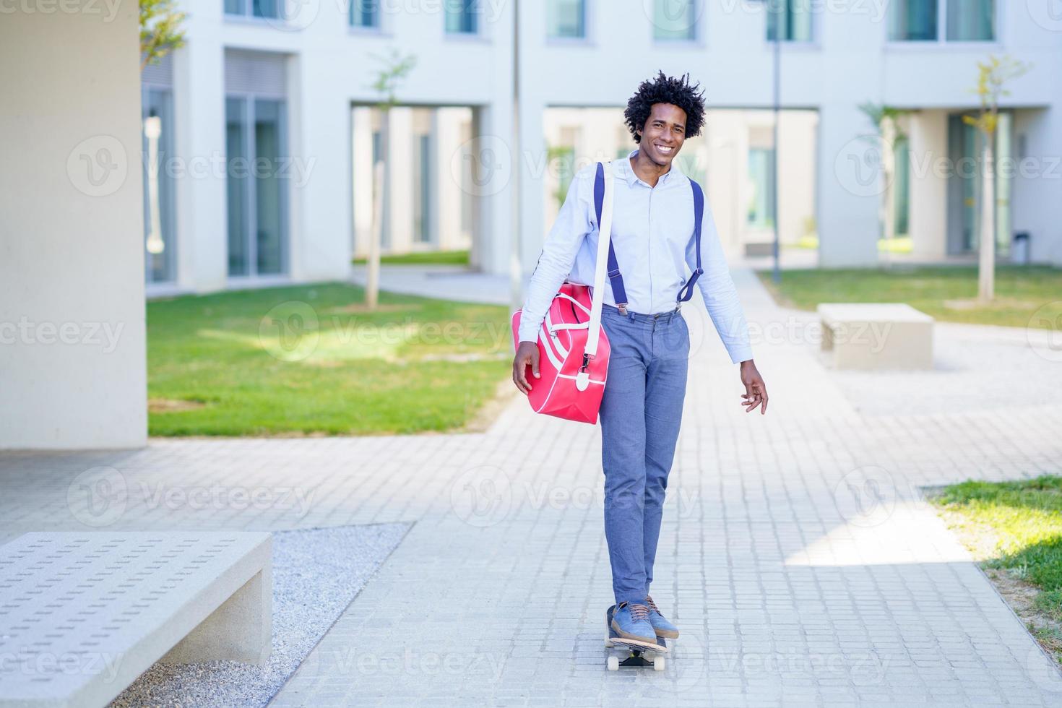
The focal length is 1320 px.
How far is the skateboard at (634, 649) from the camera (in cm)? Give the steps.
Endpoints: (614, 606), (614, 671)
Physical span ≈ 22.9 cm
Apparent span = 671 - 606 = 65 px
Distance = focal length · physical span / apparent span = 1320 · 22.9 / 65 = 465.0 cm
